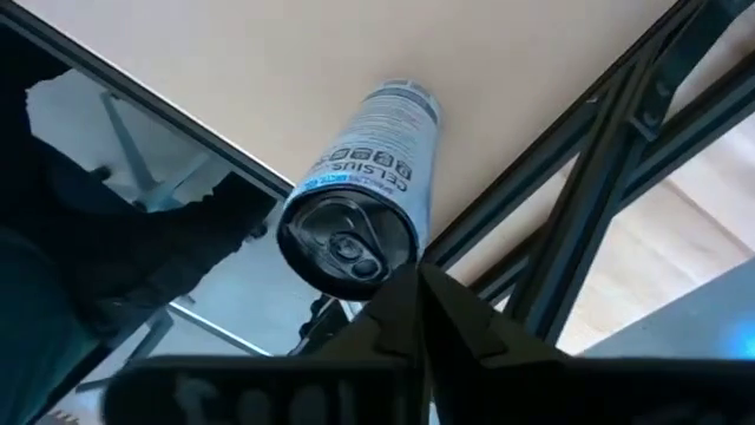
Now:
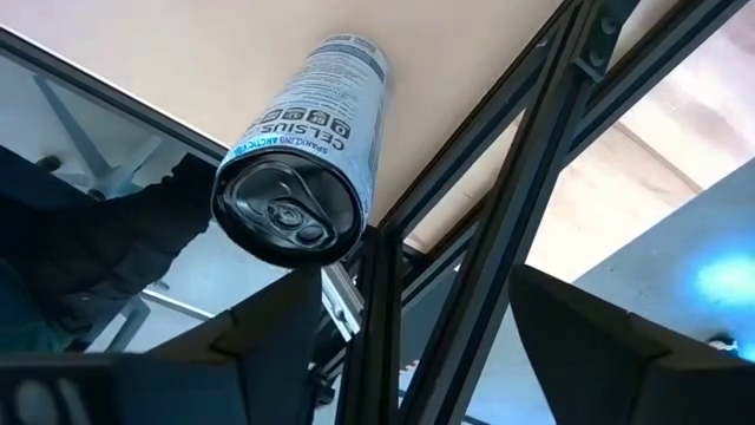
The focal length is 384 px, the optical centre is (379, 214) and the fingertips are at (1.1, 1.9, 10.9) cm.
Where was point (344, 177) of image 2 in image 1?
[406, 216]
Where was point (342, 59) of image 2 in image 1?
[401, 103]
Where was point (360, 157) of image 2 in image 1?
[419, 198]
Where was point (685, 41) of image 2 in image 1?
[737, 109]
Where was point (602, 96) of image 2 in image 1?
[651, 152]
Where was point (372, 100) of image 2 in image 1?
[428, 144]
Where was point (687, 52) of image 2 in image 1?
[740, 118]
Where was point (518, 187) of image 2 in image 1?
[568, 235]
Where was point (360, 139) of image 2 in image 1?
[419, 181]
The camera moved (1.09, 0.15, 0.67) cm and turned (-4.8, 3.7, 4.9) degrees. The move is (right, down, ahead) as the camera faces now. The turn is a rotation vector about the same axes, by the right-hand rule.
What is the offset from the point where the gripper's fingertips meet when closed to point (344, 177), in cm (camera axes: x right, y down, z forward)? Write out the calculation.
Same point in image 1: (406, 216)
Lens distortion: small
With the camera's turn undone = (406, 216) rotated by (4.8, -3.7, -4.9) degrees = (380, 183)
Disparity in x = 380 - 344 = 36 px
Pixels from centre = 380 - 379 = 1 px
Depth = (focal length * move right - pixels from centre * move ahead) / disparity = (384 * 1.09 - 1 * 0.67) / 36 = (418.56 - 0.67) / 36 = 417.89 / 36 = 11.6 cm
Right of the camera = (x - centre x) * depth / focal length = (344 - 379) * 11.6 / 384 = -1.1 cm
Down from the camera = (y - centre y) * depth / focal length = (177 - 214) * 11.6 / 384 = -1.1 cm
From the fingertips = (right, down, depth) - fingertips = (-1.1, -1.1, 11.6) - (1.1, 1.9, 10.9) = (-2.2, -3.0, 0.7) cm
Would the fingertips close on that exact spot? no
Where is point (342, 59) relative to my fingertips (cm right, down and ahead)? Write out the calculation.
Same point in image 1: (401, 103)
Lens distortion: small
With the camera's turn undone = (401, 103) rotated by (4.8, -3.7, -4.9) degrees = (365, 67)
Disparity in x = 365 - 342 = 23 px
Pixels from centre = 365 - 379 = -14 px
Depth = (focal length * move right - pixels from centre * move ahead) / disparity = (384 * 1.09 - (-14) * 0.67) / 23 = (418.56 - (-9.38)) / 23 = 427.94 / 23 = 18.6 cm
Right of the camera = (x - centre x) * depth / focal length = (342 - 379) * 18.6 / 384 = -1.8 cm
Down from the camera = (y - centre y) * depth / focal length = (59 - 214) * 18.6 / 384 = -7.5 cm
From the fingertips = (right, down, depth) - fingertips = (-1.8, -7.5, 18.6) - (1.1, 1.9, 10.9) = (-2.9, -9.4, 7.7) cm
Would the fingertips close on that exact spot? no
